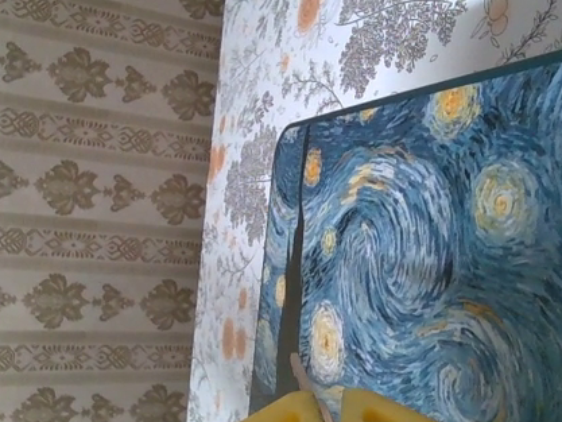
(1) Which one is farther, camera-wise: the spot at (291, 54) or the spot at (558, 127)? Tell me briefly.
Solution: That's the spot at (291, 54).
(2) Check if the spot at (271, 69) is closer to camera than the spot at (23, 243).
Solution: yep
(3) Please compare the spot at (379, 270) and the spot at (81, 285) and say which is nearer to the camera. Tell me briefly.
Solution: The spot at (379, 270) is in front.
(4) How far does the camera sit from the spot at (526, 146)? Tell me briefly.
Solution: It's 86 millimetres away.
(5) How much is the distance from the spot at (81, 285) to the spot at (379, 270)? Tell me briefly.
Solution: Straight line: 627 millimetres.
(6) Let me check the distance from the spot at (23, 243) to the spot at (526, 146). Tell me briefly.
Solution: It comes to 677 millimetres.
